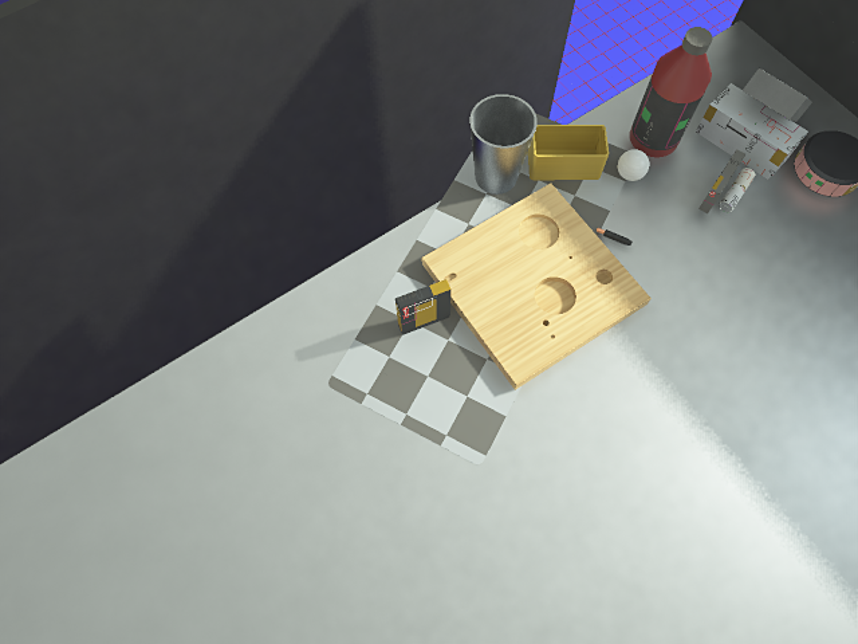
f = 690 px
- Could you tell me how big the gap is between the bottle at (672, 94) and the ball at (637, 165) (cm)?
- 2 cm
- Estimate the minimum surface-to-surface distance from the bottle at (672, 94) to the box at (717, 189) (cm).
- 7 cm
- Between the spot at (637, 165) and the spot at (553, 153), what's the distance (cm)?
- 11 cm
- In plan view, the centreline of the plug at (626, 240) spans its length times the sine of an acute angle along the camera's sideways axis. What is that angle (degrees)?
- 62°
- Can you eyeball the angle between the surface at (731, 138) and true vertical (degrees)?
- 0°
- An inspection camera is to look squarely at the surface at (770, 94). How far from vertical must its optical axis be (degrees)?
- 47°
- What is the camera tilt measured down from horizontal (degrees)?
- 66°
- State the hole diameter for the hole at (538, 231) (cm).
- 5 cm
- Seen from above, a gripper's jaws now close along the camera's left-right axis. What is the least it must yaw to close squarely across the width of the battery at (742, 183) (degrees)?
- 37°
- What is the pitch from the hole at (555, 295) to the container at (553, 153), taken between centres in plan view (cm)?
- 21 cm
